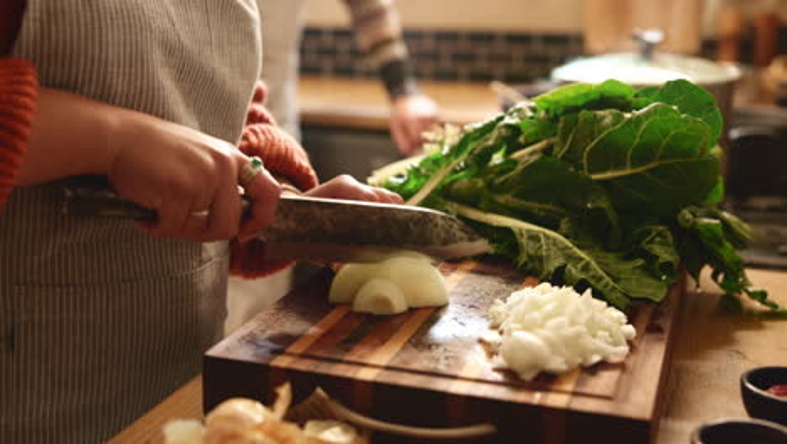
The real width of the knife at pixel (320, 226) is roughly five centimetres.
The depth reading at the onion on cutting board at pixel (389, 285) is one hundred twenty-three centimetres.
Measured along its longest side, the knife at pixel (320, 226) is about thirty-four centimetres.
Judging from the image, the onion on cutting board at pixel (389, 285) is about nine centimetres long.
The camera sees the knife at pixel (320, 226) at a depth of one hundred twenty-three centimetres.
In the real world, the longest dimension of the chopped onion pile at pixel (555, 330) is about eleven centimetres.
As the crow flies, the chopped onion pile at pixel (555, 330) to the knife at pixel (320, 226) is twenty-three centimetres.
